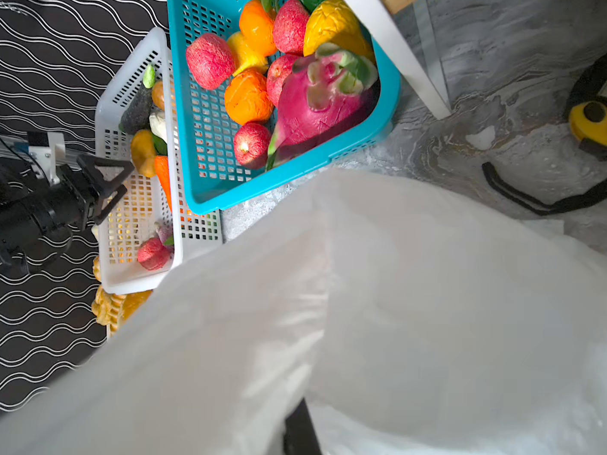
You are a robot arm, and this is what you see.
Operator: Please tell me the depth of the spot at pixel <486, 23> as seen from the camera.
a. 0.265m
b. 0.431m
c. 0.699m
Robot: a
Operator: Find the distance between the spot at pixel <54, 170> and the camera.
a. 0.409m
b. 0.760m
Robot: a
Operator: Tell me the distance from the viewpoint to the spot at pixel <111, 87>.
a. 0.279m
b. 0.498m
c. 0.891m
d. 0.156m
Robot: b
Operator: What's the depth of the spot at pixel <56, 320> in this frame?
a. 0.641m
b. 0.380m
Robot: a
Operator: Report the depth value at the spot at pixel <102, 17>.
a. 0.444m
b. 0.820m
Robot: a
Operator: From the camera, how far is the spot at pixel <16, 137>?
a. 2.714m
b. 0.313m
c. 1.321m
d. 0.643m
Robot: d
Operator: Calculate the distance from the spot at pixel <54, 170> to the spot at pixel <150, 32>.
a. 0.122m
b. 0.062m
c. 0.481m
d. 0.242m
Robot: d
